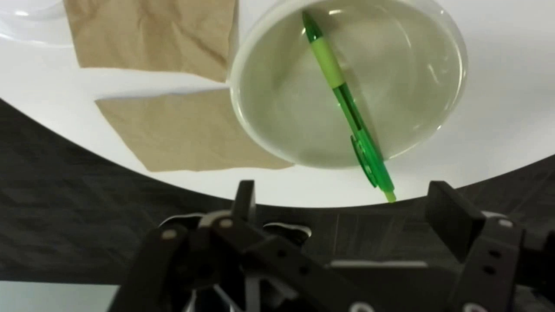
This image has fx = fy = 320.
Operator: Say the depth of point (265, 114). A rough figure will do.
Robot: Approximately 22 centimeters.
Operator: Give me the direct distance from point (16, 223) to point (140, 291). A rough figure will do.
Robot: Looks like 209 centimeters.
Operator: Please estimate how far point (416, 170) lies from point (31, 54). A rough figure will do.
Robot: Looks like 35 centimeters.
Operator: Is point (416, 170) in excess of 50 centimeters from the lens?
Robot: no
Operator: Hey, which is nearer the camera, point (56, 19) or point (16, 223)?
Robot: Point (56, 19) sits closer.
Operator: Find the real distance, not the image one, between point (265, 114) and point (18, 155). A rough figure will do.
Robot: About 145 centimeters, straight-line.
